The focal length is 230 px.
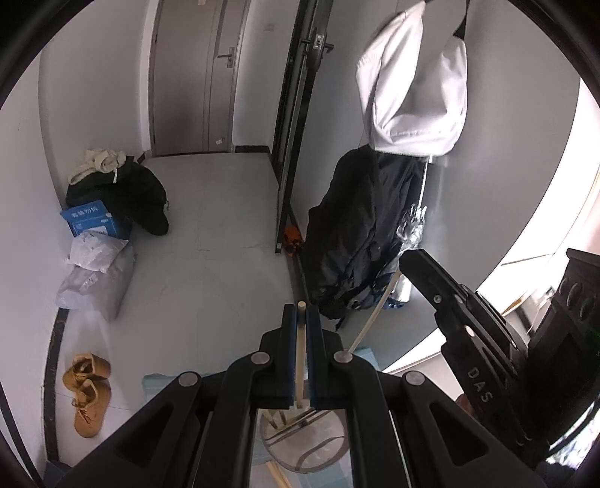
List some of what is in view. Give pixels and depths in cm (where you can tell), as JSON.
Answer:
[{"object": "hanging white garment", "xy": [413, 86]}, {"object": "round holder", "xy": [311, 447], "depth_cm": 21.6}]

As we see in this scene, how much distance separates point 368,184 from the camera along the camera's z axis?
1.268 feet

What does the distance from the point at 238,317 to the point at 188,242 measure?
53.2 centimetres

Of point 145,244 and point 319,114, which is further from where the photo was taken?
point 145,244

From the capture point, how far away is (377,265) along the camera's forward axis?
0.460 metres

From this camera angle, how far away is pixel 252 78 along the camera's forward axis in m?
1.614

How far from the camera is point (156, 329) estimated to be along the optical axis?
2.513ft

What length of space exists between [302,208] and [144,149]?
185.7 centimetres

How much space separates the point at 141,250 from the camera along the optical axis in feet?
3.373

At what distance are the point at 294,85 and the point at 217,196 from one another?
3.381ft

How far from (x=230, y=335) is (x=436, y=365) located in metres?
0.942

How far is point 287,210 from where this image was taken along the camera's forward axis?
3.313 feet

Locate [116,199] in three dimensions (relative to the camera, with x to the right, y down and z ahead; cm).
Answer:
(-84.1, -25.7, 79.3)

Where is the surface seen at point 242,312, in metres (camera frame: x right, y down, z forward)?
(-0.236, 0.234, 0.917)

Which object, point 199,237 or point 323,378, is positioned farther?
point 199,237

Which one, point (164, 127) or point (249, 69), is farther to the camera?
point (164, 127)

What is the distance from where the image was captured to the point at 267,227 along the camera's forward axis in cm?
133.1

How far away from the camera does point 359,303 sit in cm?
51.1
